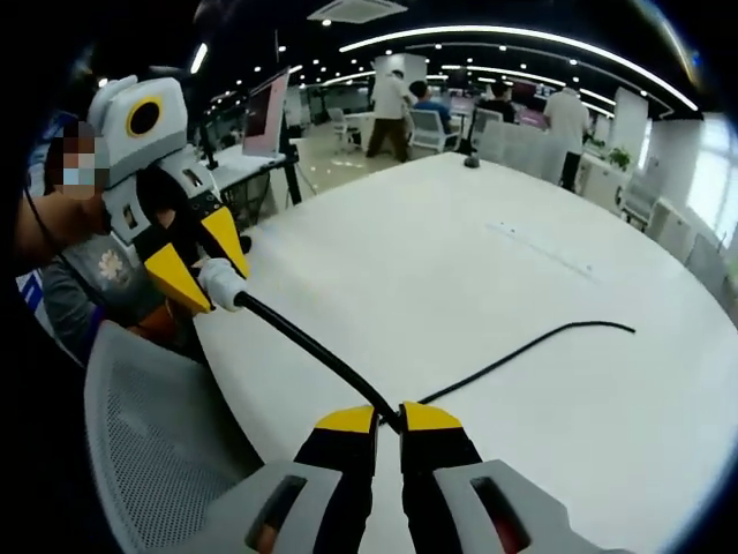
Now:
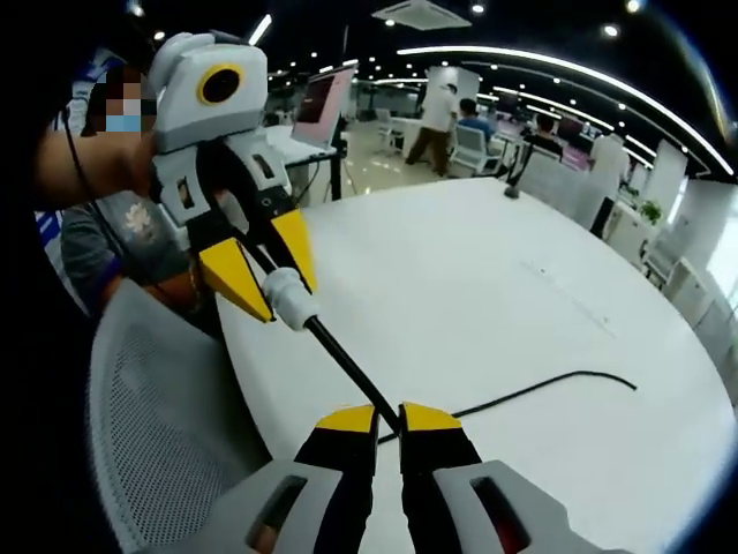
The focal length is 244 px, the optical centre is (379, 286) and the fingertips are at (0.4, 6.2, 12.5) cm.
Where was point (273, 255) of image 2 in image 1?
[209, 252]
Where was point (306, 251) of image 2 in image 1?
[235, 241]
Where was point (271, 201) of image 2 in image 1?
[200, 204]
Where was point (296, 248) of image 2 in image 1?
[225, 241]
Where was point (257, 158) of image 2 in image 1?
[187, 172]
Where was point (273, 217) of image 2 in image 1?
[203, 218]
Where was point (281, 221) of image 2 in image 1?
[210, 219]
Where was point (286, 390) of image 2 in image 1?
[269, 393]
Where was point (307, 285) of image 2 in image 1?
[238, 271]
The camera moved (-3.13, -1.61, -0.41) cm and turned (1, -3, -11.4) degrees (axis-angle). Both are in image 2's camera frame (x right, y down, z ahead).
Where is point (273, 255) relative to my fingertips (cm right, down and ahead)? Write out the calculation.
Match in image 1: (209, 252)
Lens distortion: too large to triangulate
Depth by eye ≈ 14.1 cm
Right of the camera ≈ -6.6 cm
Down from the camera ≈ -1.9 cm
Offset = (right, down, depth) − fingertips = (-6.6, -1.9, 14.1) − (0.4, 6.2, 12.5) = (-7.0, -8.1, 1.6) cm
Between the fingers? no
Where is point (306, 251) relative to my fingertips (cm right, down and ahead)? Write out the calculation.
Match in image 1: (235, 241)
Lens distortion: too large to triangulate
Depth by eye ≈ 13.6 cm
Right of the camera ≈ -4.3 cm
Down from the camera ≈ -2.1 cm
Offset = (right, down, depth) − fingertips = (-4.3, -2.1, 13.6) − (0.4, 6.2, 12.5) = (-4.7, -8.3, 1.1) cm
Between the fingers? no
